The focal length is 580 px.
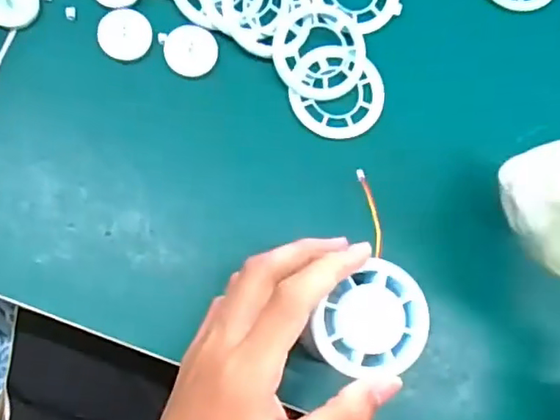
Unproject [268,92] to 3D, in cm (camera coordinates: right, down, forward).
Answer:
(-0.8, -7.1, 35.4)

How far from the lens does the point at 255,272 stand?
289 mm

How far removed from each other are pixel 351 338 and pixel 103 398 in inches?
10.34

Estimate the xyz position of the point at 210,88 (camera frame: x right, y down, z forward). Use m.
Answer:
(-0.043, -0.073, 0.349)

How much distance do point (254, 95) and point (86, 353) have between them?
26.4cm

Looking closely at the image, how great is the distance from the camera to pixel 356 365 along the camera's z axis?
281 millimetres

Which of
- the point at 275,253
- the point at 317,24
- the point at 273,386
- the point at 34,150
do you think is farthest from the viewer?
the point at 317,24

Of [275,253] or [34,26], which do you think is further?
[34,26]

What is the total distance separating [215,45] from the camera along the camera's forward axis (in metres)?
0.350

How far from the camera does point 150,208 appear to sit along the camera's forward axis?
1.096 feet

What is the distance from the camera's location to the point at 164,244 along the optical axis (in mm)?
330

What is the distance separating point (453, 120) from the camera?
1.252ft

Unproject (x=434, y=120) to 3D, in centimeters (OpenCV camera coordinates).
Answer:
(9.5, -5.6, 37.7)

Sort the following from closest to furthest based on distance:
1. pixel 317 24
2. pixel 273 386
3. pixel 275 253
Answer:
pixel 273 386 < pixel 275 253 < pixel 317 24

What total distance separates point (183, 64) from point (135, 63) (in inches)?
1.15

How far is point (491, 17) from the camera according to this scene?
1.301ft

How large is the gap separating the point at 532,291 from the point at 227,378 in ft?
0.698

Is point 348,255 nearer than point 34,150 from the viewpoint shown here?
Yes

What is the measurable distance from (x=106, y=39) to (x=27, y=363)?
0.304 meters

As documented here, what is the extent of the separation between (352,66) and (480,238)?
5.23 inches

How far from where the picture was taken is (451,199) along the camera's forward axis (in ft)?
1.228

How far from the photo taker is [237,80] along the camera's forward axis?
1.152 feet

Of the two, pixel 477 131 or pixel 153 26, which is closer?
pixel 153 26
